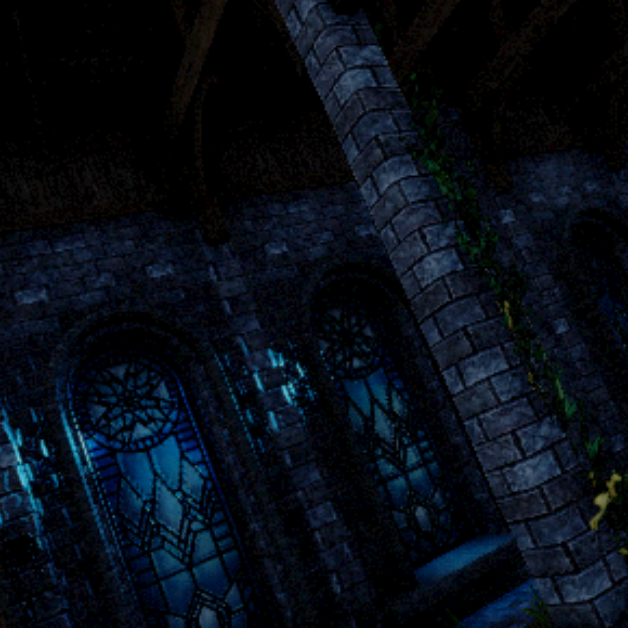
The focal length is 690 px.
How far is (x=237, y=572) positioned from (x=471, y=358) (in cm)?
433

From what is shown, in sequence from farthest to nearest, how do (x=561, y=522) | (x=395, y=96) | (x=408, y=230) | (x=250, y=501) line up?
(x=250, y=501) > (x=395, y=96) > (x=408, y=230) > (x=561, y=522)

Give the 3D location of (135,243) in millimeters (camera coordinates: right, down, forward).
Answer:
(-2089, -811, 8343)

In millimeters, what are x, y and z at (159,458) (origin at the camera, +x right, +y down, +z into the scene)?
(-1733, 1636, 7851)

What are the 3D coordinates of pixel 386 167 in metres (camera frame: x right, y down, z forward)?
(0.55, -1.07, 5.17)

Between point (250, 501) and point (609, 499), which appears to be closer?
point (609, 499)

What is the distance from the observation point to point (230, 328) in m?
8.34

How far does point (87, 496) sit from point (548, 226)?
27.2 feet

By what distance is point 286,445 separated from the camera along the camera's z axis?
26.2 feet

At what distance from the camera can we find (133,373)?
812 centimetres

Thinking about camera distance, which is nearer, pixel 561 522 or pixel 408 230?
pixel 561 522

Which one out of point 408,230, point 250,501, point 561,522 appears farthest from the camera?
point 250,501

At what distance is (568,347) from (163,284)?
20.0 feet

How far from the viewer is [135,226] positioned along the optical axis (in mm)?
8432

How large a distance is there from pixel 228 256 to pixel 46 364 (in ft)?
8.18

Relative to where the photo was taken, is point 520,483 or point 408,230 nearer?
point 520,483

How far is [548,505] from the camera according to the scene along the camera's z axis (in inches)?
177

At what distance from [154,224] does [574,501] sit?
5912mm

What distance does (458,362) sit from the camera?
4.91 m

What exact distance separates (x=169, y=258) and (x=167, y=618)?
13.2 feet

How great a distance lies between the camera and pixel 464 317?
484 cm

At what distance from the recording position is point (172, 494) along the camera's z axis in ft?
25.4

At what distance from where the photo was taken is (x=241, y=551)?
25.5 feet
